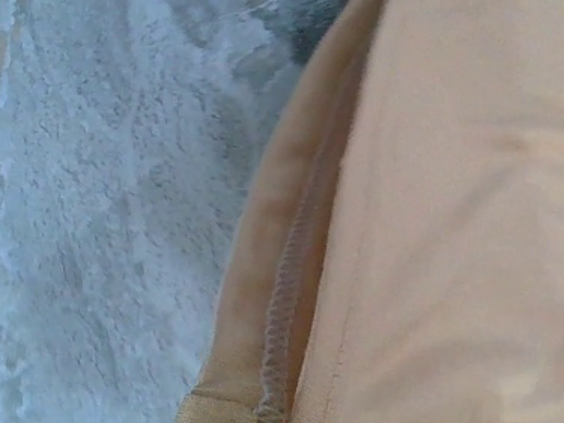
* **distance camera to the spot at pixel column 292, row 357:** 4.7 inches
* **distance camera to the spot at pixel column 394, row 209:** 8.6 inches
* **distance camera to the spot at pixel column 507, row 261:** 9.7 inches
